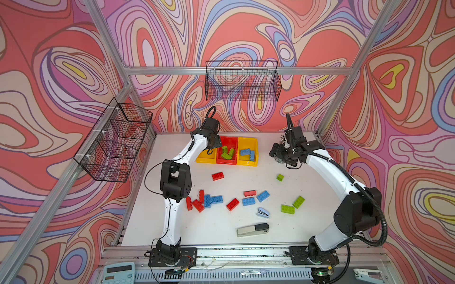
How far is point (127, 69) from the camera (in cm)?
90.6
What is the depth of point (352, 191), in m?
0.462
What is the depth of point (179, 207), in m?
0.601
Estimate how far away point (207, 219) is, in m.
0.884
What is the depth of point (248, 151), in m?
1.087
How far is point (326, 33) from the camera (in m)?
0.824
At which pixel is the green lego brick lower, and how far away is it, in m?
(289, 210), 0.867 m
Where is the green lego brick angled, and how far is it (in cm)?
(299, 201), 89.5 cm
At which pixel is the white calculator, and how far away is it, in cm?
(114, 272), 69.3 cm
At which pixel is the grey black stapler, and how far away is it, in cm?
(263, 228), 78.0 cm
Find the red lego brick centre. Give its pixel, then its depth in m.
(234, 203), 0.893 m
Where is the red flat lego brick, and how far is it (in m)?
(248, 193), 0.925 m
